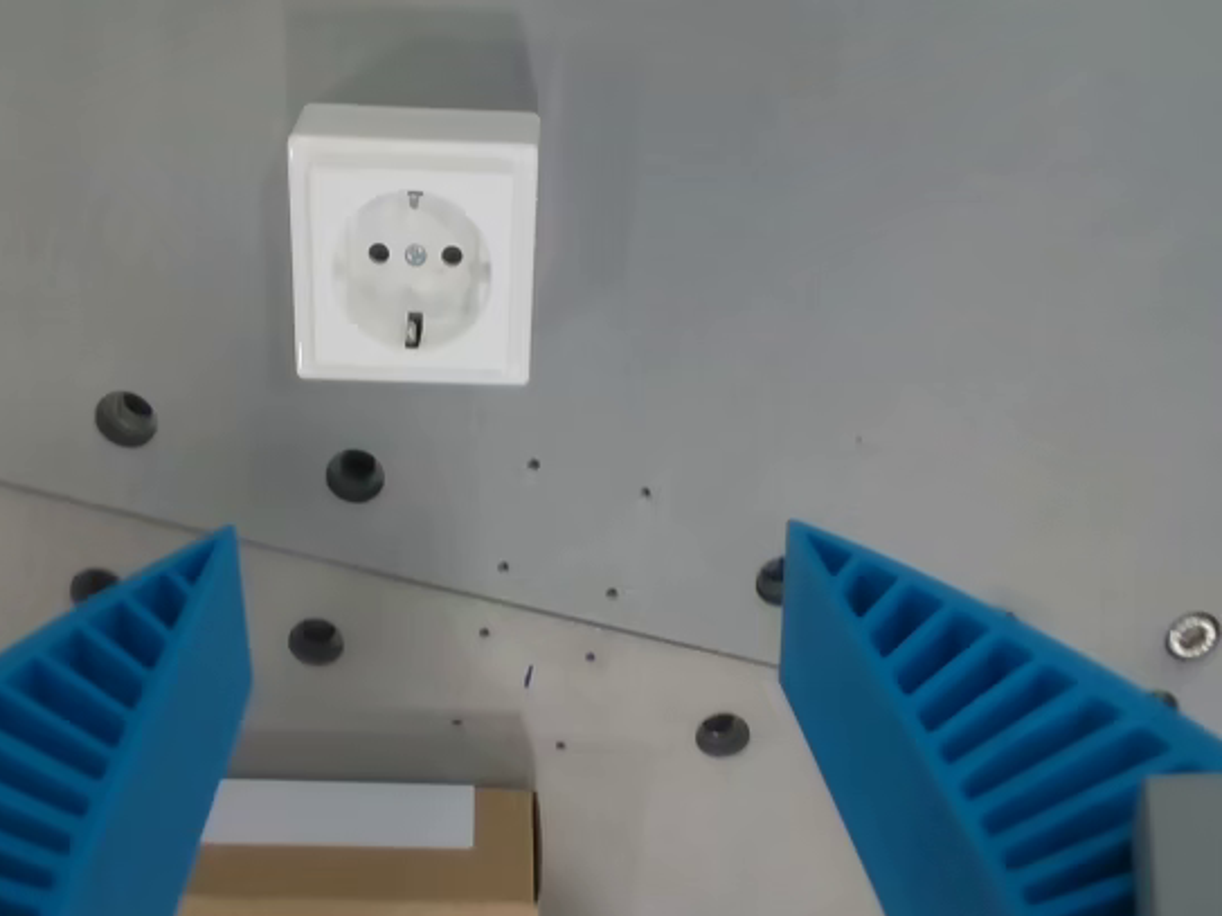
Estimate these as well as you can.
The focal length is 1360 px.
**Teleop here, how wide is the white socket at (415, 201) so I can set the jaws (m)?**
roughly 0.061 meters

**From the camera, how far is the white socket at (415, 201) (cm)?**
roughly 33.6 centimeters

